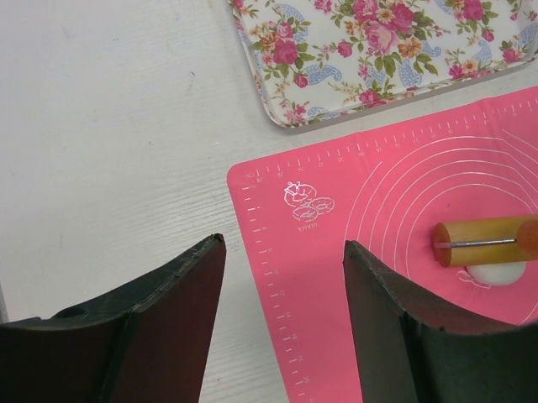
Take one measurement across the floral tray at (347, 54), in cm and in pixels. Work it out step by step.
Actual size ≈ 26.8 cm
Edge pixels: (250, 63), (522, 63)
Size in pixels = 522 - 250 = 272 px
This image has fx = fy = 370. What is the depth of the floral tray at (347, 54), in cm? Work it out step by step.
Distance = focal length · actual size / size in pixels = 370 · 26.8 / 272 = 36.5 cm
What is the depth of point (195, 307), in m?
0.111
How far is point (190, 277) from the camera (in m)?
0.106
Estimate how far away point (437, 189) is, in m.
0.348
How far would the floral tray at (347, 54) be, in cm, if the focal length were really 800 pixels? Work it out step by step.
Distance = focal length · actual size / size in pixels = 800 · 26.8 / 272 = 78.8 cm
